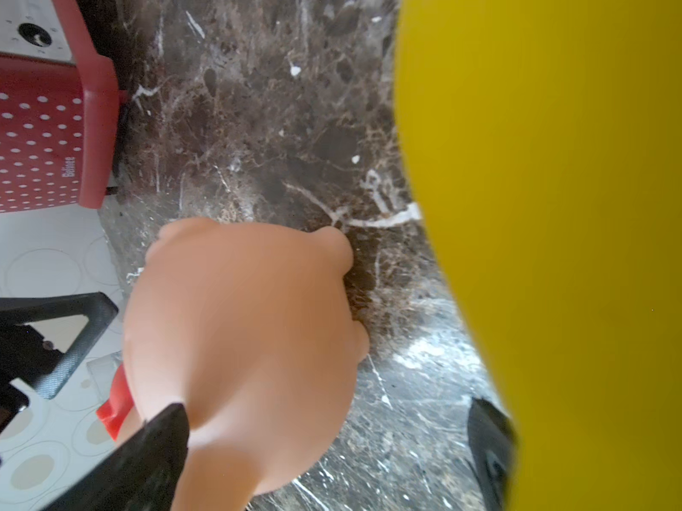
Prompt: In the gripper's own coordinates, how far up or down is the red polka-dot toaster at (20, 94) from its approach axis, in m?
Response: 0.093 m up

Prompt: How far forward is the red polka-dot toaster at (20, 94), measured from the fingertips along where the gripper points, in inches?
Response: 8.1 in

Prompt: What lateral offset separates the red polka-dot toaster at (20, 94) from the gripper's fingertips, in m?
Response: 0.261 m left

